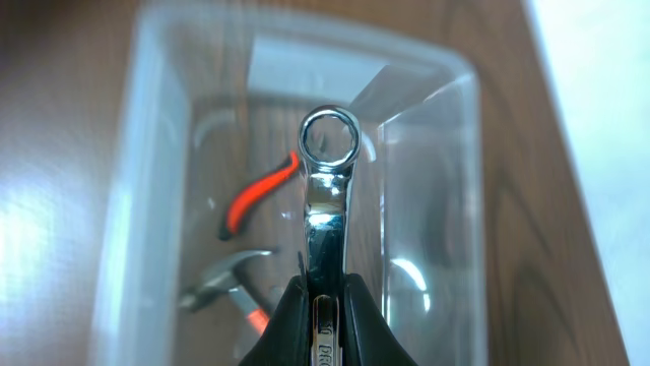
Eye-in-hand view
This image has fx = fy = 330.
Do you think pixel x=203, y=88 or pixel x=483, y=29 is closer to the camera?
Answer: pixel x=203, y=88
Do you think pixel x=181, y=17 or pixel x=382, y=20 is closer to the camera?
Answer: pixel x=181, y=17
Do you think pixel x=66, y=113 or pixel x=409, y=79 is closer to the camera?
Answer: pixel x=66, y=113
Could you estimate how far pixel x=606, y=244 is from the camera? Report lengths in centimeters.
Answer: 33.1
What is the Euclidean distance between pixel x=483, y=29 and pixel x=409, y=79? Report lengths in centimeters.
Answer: 10.9
